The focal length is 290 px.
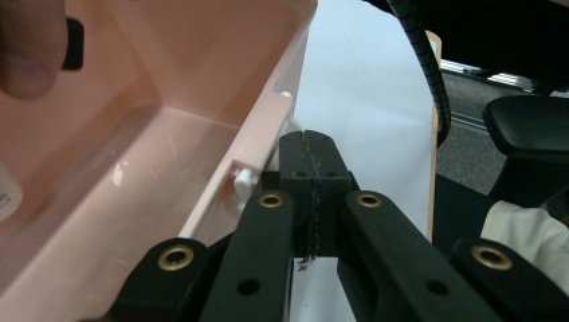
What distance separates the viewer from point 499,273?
0.176 feet

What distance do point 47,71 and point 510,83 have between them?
1632mm

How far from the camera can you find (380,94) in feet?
1.011

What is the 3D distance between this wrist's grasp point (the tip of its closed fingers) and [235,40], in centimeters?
11.9

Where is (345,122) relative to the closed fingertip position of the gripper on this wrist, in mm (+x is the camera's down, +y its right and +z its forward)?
(-32, 53, 170)

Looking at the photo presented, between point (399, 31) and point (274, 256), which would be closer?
point (274, 256)

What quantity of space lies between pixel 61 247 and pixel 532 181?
1.723 ft

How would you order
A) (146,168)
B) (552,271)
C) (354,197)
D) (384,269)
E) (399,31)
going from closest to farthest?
1. (384,269)
2. (354,197)
3. (146,168)
4. (552,271)
5. (399,31)

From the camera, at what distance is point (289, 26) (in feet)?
0.564

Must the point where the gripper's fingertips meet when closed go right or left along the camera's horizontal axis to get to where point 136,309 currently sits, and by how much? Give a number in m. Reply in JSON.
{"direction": "left", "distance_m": 0.029}

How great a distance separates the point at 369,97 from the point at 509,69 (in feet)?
3.466

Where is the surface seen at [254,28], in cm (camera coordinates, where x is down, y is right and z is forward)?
(-8.3, -1.9, 18.2)

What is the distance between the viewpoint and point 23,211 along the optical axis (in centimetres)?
19.2

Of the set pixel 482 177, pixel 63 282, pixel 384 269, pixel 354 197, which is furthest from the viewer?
pixel 482 177

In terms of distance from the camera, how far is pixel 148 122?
0.255 metres

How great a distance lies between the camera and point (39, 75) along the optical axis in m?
0.083

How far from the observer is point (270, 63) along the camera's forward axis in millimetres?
197

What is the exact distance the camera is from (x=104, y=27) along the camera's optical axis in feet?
0.678

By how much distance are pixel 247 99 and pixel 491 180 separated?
1.078m

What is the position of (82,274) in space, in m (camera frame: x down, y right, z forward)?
(0.070, -0.124, 0.178)

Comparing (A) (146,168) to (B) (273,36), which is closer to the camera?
(B) (273,36)

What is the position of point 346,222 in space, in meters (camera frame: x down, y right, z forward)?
(0.016, 0.016, 0.076)

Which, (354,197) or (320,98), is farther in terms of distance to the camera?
(320,98)

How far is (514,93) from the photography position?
1.286 metres

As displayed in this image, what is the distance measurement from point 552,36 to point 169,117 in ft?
3.866

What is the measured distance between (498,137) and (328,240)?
348 millimetres

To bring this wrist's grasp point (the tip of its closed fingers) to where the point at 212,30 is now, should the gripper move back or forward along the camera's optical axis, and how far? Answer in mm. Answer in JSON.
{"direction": "forward", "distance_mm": 84}
